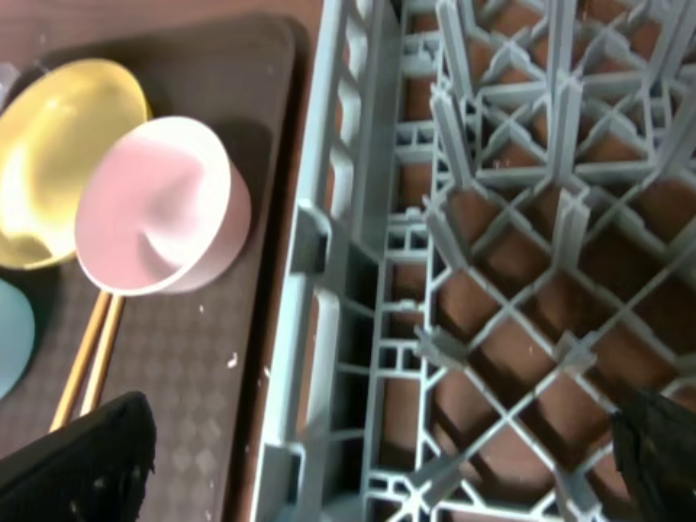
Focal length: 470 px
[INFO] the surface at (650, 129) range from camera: 24 centimeters
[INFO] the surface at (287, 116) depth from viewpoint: 34 centimeters
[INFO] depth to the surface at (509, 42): 27 centimeters
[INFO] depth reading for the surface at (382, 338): 26 centimeters
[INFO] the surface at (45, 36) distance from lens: 49 centimeters
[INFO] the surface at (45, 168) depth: 42 centimeters
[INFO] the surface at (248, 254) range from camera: 32 centimeters
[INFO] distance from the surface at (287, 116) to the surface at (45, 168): 23 centimeters
